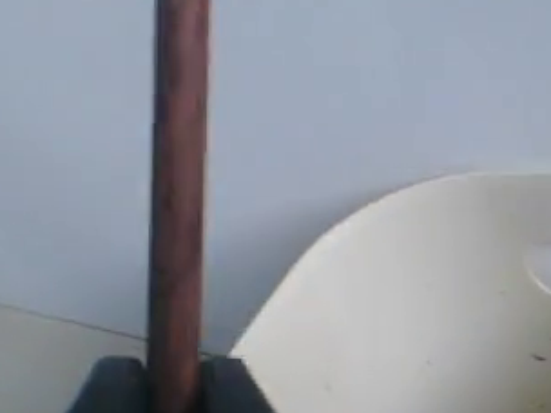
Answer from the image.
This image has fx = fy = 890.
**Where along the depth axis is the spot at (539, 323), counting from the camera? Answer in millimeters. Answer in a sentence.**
Looking through the camera, the spot at (539, 323) is about 321 millimeters away.

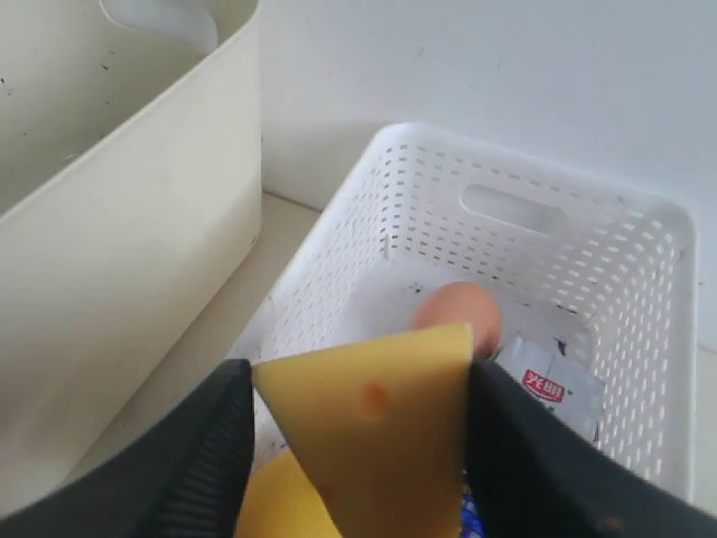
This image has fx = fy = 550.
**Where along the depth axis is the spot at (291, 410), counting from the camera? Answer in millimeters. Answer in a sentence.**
Looking through the camera, the spot at (291, 410) is about 106 millimeters away.

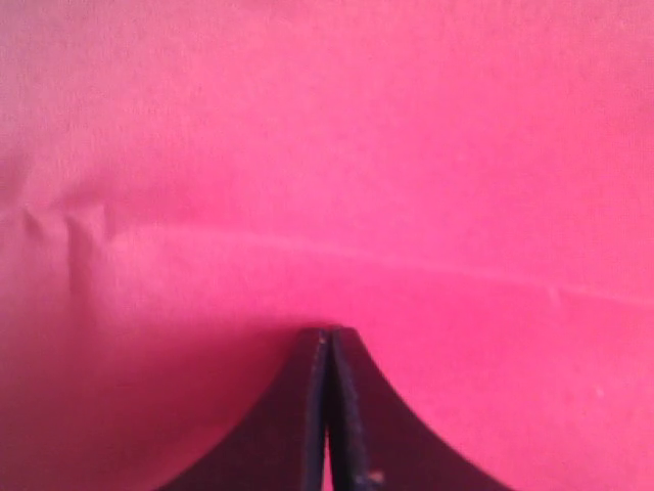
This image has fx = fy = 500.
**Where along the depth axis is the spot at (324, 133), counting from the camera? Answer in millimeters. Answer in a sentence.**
Looking through the camera, the spot at (324, 133) is about 130 millimeters away.

